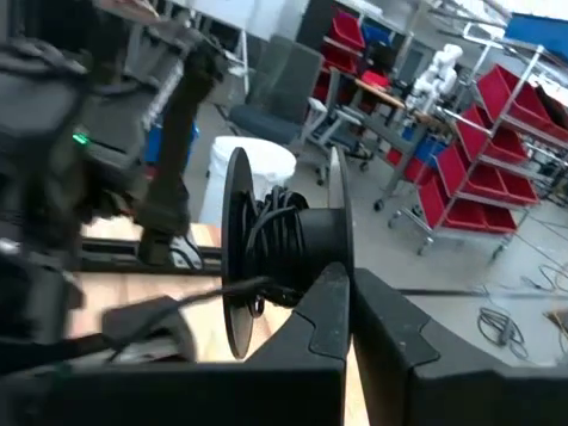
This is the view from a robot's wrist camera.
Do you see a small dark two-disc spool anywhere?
Yes

